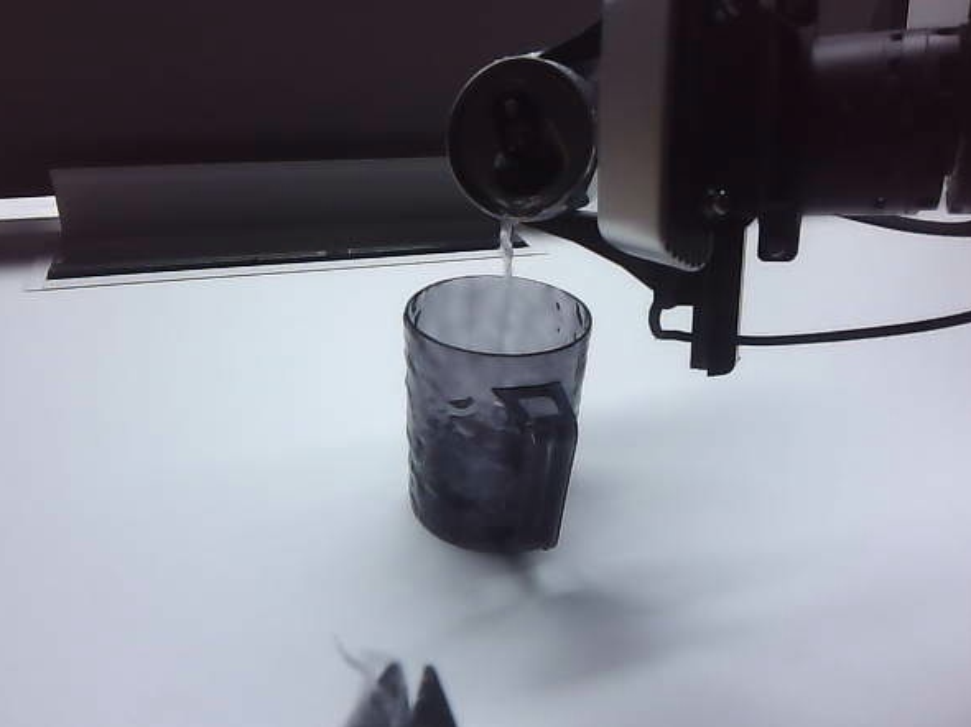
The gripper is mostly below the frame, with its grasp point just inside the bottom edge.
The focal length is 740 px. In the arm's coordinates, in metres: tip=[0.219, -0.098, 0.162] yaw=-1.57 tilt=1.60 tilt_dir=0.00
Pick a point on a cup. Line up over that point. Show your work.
Cup: at (483, 484)
Where the gripper would land: below the picture
Error right in the picture ~ 0.009 m
Error up in the picture ~ 0.185 m
Picture right, in the arm's axes = (cos(yaw), sin(yaw)) = (cos(-1.57), sin(-1.57)) = (0.001, -1.000)
Picture up, in the arm's axes = (-sin(yaw), cos(yaw)) = (1.000, 0.001)
Move = error right * picture right + error up * picture up = 0.009 * (0.001, -1.000) + 0.185 * (1.000, 0.001) = (0.185, -0.009) m
Goal = tip + move = (0.219, -0.098) + (0.185, -0.009) = (0.404, -0.107) m
Distance to move = sqrt(0.185**2 + (-0.009)**2) = 0.185 m
Lined up already (within 0.02 m)? 0.185 >= 0.02, so no
